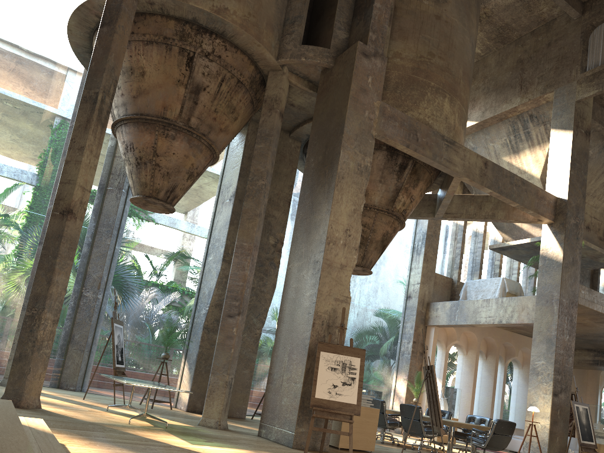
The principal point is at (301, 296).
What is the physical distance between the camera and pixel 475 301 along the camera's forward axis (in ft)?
47.3

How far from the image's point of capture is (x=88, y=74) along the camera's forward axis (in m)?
7.67

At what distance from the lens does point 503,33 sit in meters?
14.7

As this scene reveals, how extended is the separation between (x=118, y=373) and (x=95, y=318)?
2.35 metres

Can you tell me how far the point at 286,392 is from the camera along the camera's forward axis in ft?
25.5

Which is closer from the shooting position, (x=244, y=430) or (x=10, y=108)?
(x=244, y=430)

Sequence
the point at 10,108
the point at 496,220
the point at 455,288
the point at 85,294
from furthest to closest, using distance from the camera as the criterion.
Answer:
the point at 10,108 → the point at 455,288 → the point at 496,220 → the point at 85,294

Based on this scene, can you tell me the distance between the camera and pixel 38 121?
42.6m

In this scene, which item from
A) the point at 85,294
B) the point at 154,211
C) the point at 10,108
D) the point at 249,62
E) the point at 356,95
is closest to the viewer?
the point at 356,95

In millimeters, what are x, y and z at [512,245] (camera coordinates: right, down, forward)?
(6451, -1580, 15903)

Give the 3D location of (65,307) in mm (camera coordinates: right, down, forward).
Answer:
(-17868, 788, 39207)

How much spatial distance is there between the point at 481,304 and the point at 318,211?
776cm

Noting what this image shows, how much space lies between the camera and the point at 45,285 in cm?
708

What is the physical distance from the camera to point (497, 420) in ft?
30.7

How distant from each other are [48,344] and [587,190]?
15.4 meters

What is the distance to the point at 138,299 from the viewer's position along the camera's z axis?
4079cm

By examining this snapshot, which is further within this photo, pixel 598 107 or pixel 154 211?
pixel 598 107

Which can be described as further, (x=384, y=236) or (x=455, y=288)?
(x=455, y=288)

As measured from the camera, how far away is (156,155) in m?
8.98

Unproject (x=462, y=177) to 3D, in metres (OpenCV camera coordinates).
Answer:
(3.36, -2.50, 10.86)

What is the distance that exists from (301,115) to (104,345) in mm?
34054

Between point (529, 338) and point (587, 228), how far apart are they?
4200 millimetres

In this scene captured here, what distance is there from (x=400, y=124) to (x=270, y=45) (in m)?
2.84
